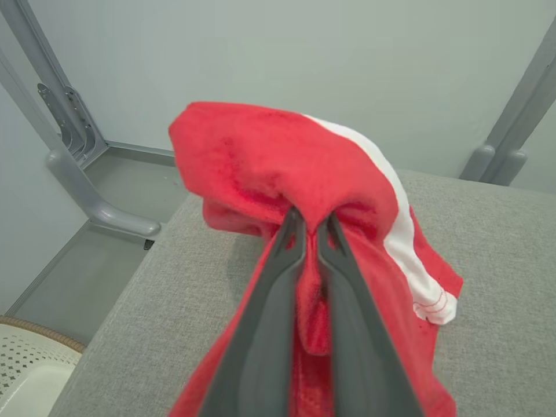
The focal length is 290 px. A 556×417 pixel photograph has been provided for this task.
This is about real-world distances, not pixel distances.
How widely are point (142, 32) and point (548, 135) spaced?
79.9 cm

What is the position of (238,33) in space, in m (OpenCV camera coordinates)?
(-0.072, -0.318, 0.504)

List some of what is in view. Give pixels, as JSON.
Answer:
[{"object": "red garment", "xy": [278, 157]}]

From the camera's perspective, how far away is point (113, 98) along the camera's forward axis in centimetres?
70.5

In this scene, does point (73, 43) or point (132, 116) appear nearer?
point (73, 43)

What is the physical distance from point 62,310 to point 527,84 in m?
0.91

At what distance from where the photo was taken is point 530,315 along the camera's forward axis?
188 mm

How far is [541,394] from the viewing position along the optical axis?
0.16 m

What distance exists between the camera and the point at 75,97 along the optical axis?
28.35 inches

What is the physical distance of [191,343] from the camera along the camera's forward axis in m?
0.20

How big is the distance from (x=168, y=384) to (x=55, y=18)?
29.75 inches

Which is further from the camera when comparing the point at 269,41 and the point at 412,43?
the point at 269,41

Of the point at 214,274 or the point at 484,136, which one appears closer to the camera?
the point at 214,274

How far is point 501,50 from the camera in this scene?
398 mm

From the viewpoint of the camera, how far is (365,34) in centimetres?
44.3

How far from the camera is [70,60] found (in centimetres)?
65.4

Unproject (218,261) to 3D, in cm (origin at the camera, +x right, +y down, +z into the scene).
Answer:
(-4.9, 4.4, 24.2)

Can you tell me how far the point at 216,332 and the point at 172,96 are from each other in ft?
1.95
